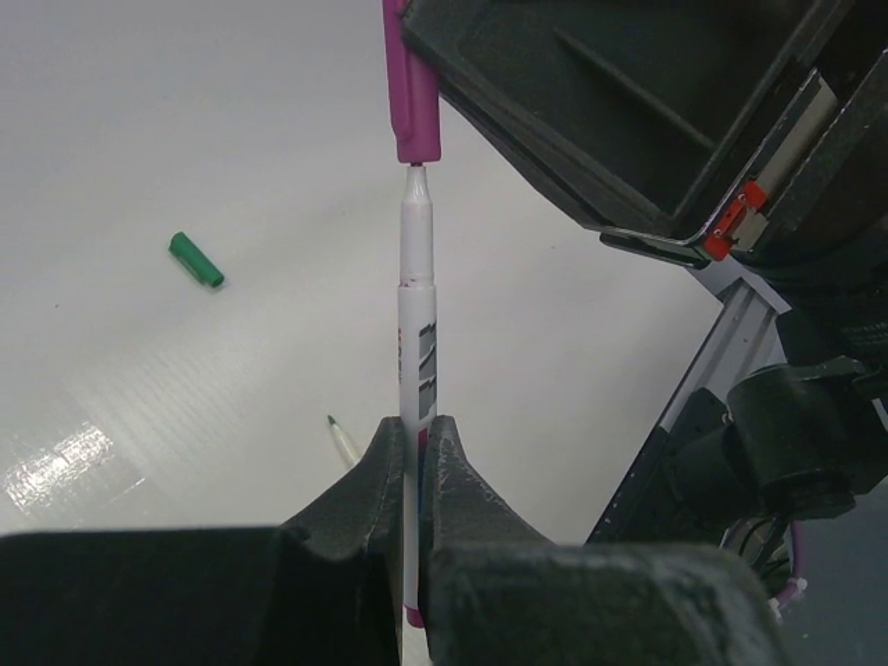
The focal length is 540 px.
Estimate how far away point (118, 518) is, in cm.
26.5
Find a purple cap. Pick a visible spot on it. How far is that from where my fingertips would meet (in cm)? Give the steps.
Where the fingertips would meet: pixel (421, 428), depth ≈ 14.8 cm
Purple cap: pixel (411, 77), depth ≈ 12.1 cm
Ahead = object depth - fingertip depth = 12.1 - 14.8 = -2.7 cm
Right of the fingertips ≈ -0.1 cm
Down from the fingertips ≈ -8.4 cm
Straight-line distance = √(ahead² + right² + down²) = √((-2.7)² + (-0.1)² + (-8.4)²) = 8.8 cm
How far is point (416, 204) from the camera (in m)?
0.126
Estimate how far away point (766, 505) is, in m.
0.334
